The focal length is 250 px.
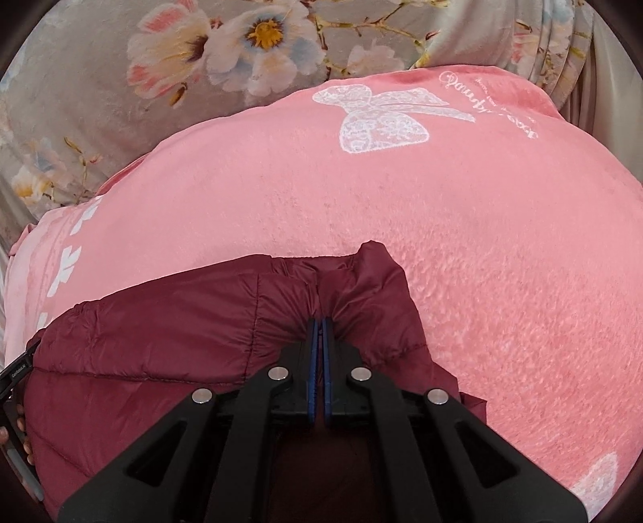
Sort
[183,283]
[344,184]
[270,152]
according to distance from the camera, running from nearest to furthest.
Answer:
1. [183,283]
2. [344,184]
3. [270,152]

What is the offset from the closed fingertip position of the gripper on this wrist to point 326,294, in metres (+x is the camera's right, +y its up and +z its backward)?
(0.002, 0.018, -0.005)

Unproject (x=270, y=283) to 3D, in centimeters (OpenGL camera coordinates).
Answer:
(-2.9, -1.3, -14.0)

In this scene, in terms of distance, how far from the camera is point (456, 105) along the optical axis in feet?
1.020

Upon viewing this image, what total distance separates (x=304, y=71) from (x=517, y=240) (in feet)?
1.513

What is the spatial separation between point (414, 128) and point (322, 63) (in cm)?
27.8

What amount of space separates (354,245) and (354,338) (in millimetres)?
68

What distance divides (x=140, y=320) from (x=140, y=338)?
0.62 inches

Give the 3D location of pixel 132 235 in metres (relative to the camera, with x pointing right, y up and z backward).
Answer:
(-0.248, 0.033, -0.254)

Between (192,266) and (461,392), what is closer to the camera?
(461,392)

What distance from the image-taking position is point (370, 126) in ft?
0.874

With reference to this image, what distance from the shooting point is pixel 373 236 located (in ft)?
0.538

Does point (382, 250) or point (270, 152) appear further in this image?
point (270, 152)

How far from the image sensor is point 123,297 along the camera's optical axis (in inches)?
6.13

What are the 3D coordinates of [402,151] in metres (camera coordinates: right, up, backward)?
(0.082, 0.111, -0.225)

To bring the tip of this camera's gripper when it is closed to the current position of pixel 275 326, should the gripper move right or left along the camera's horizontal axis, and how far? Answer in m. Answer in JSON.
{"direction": "left", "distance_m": 0.026}

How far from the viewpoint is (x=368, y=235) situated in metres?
0.166

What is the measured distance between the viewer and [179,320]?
0.135 metres

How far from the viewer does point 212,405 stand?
0.200 feet

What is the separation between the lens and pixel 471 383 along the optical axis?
93 millimetres

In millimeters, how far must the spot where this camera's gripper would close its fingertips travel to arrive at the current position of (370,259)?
47

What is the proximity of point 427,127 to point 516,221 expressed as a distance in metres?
0.169

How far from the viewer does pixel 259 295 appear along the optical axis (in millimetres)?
137

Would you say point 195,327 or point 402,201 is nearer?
point 195,327

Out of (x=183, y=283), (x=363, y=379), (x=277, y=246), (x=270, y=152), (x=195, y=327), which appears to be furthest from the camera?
(x=270, y=152)

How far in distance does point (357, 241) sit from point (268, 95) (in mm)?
417

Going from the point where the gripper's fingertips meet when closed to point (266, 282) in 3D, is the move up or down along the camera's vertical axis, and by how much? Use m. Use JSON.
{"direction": "up", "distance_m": 0.024}
